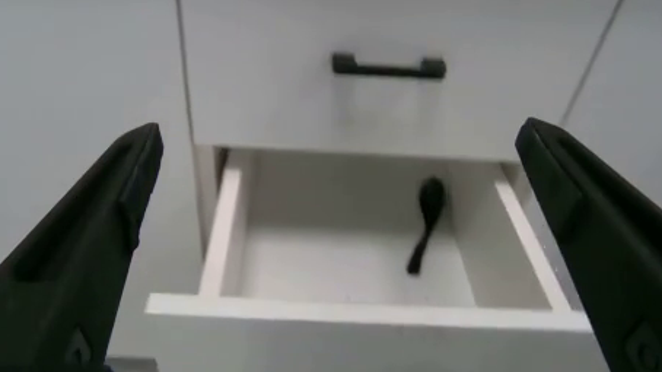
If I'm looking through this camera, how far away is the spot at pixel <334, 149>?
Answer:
I'd estimate 0.495 metres.
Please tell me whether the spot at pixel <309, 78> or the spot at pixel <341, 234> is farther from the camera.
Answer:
I think the spot at pixel <341, 234>.
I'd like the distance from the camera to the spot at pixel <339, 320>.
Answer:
0.333 metres, roughly.
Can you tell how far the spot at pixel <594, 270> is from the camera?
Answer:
It's roughly 0.104 metres from the lens.
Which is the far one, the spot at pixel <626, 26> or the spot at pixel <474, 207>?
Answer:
It's the spot at pixel <474, 207>.
